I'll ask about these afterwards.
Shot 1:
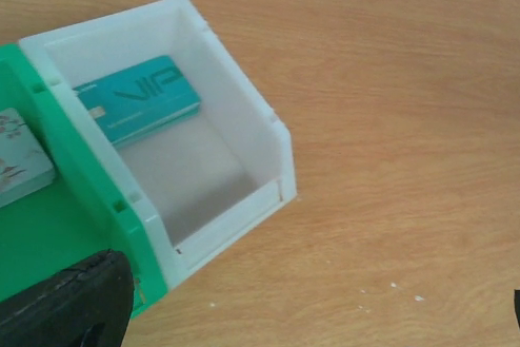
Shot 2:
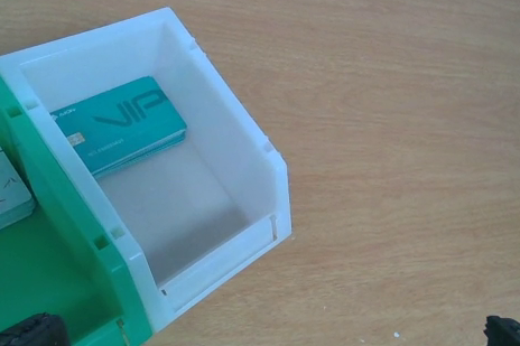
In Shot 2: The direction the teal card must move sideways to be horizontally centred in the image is right.
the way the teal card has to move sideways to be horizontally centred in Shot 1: right.
